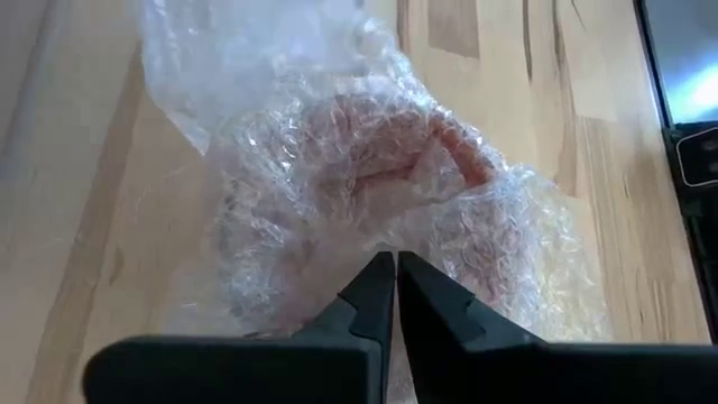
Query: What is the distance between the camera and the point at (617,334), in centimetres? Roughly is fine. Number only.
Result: 25
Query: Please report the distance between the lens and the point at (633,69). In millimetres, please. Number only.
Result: 335
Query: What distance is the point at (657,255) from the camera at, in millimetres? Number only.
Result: 279
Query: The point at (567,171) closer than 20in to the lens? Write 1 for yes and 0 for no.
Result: 1
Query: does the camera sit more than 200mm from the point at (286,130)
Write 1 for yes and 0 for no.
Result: 0
